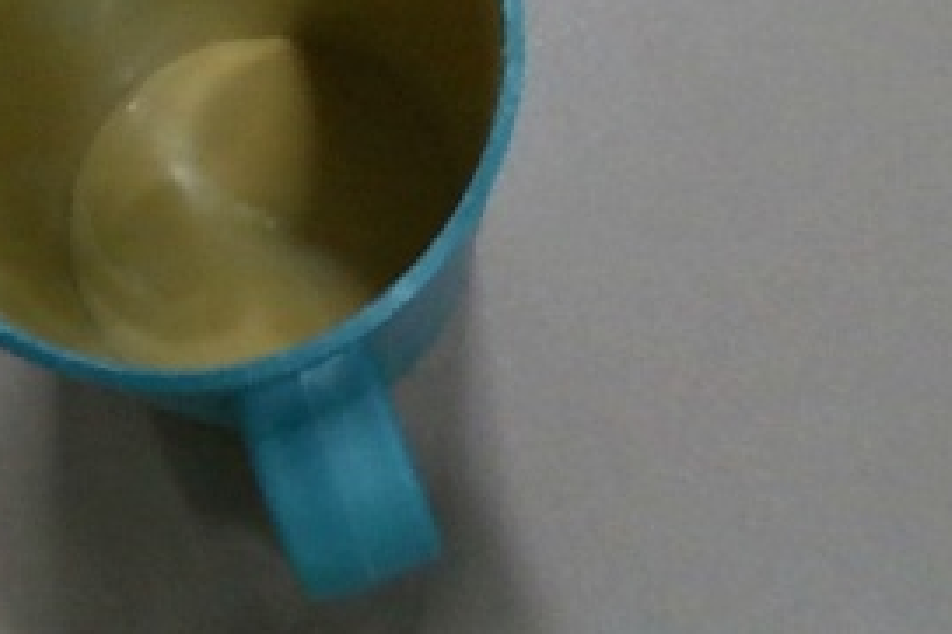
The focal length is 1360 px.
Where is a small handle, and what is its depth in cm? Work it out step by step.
Pixel: (337, 478)
Opposite edges: (301, 374), (376, 582)
Size in pixels = sqrt((376 - 301)^2 + (582 - 374)^2) = 221 px
Actual size: about 2.6 cm
Distance = focal length * actual size / size in pixels = 1360 * 2.6 / 221 = 16.0 cm
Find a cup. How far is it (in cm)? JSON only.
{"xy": [183, 5], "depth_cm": 23.5}
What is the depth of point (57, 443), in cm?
24.0
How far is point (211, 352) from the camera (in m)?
0.24
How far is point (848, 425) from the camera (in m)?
0.25
